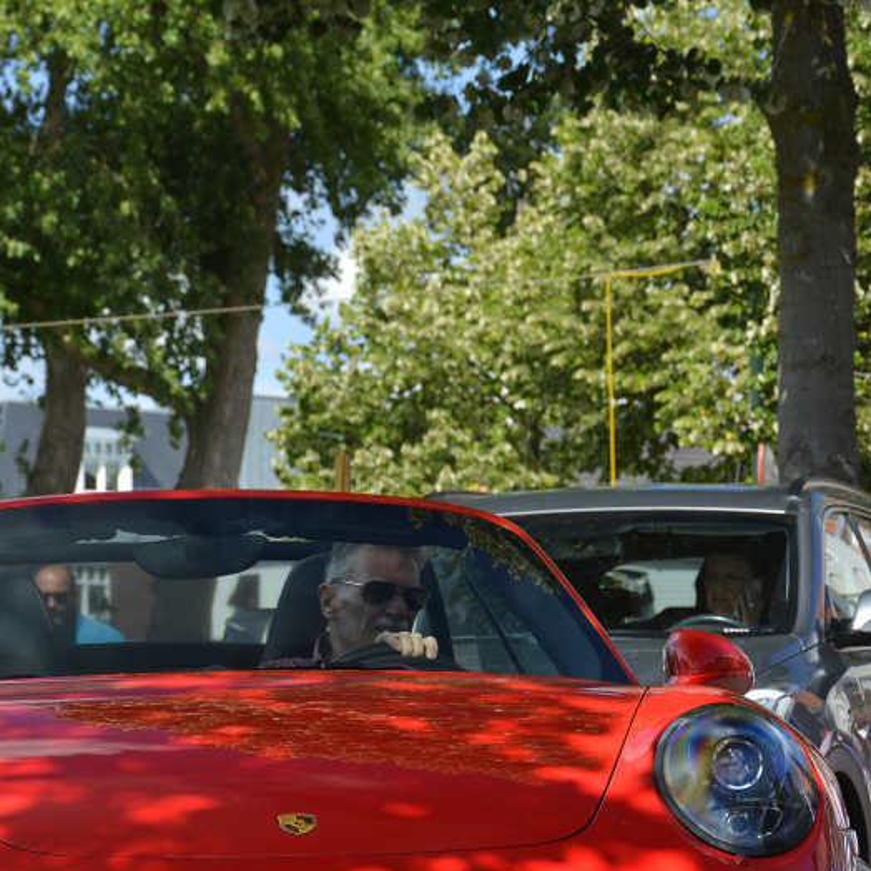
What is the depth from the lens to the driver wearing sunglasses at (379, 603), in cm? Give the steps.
Edge pixels: (318, 595), (428, 595)
Actual size across the view ≈ 22.4 cm
Size in pixels = 428 - 318 = 110 px
Focal length ≈ 2860 px
Distance from the camera = focal length × actual size / size in pixels = 2860 × 22.4 / 110 = 582.4 cm
